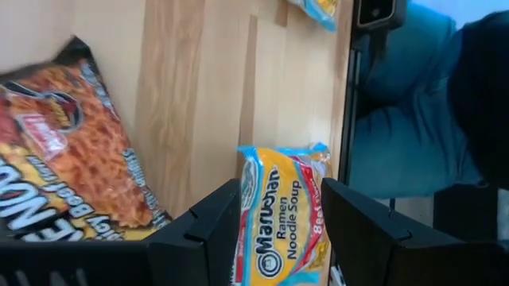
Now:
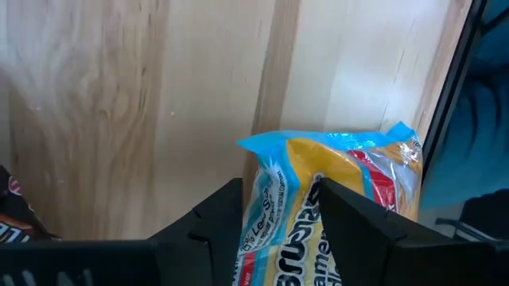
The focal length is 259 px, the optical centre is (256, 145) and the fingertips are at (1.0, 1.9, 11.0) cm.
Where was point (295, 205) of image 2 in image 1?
[264, 180]
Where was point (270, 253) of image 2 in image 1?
[253, 212]
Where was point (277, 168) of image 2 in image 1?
[253, 160]
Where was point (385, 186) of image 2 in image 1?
[307, 171]
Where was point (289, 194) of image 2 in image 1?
[259, 173]
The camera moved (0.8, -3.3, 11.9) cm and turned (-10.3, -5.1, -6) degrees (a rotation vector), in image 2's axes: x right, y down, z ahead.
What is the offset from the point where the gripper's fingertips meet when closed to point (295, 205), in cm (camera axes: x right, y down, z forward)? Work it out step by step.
In image 1: (264, 180)
Lens distortion: small
With the camera's turn undone = (264, 180) rotated by (10.3, 5.1, 6) degrees = (286, 135)
Disparity in y = 135 - 205 = -70 px
Pixels from centre = 135 - 145 = -10 px
Depth = (focal length * move down - pixels from centre * move ahead) / disparity = (259 * (-3.3) - (-10) * 11.9) / (-70) = (-854.7 - (-119)) / (-70) = -735.7 / (-70) = 10.5 cm
Right of the camera = (x - centre x) * depth / focal length = (295 - 256) * 10.5 / 259 = 1.6 cm
Down from the camera = (y - centre y) * depth / focal length = (205 - 145) * 10.5 / 259 = 2.4 cm
From the fingertips = (right, down, depth) - fingertips = (1.6, 2.4, 10.5) - (1.0, 1.9, 11.0) = (0.6, 0.5, -0.5) cm
Is that point where the fingertips would close? yes
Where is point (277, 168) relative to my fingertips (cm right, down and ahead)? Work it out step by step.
In image 1: (253, 160)
Lens distortion: small
With the camera's turn undone = (253, 160) rotated by (10.3, 5.1, 6) degrees = (277, 114)
Disparity in y = 114 - 168 = -54 px
Pixels from centre = 114 - 145 = -31 px
Depth = (focal length * move down - pixels from centre * move ahead) / disparity = (259 * (-3.3) - (-31) * 11.9) / (-54) = (-854.7 - (-368.9)) / (-54) = -485.8 / (-54) = 9.0 cm
Right of the camera = (x - centre x) * depth / focal length = (277 - 256) * 9.0 / 259 = 0.7 cm
Down from the camera = (y - centre y) * depth / focal length = (168 - 145) * 9.0 / 259 = 0.8 cm
From the fingertips = (right, down, depth) - fingertips = (0.7, 0.8, 9.0) - (1.0, 1.9, 11.0) = (-0.3, -1.1, -2.0) cm
Is that point where the fingertips would close? maybe
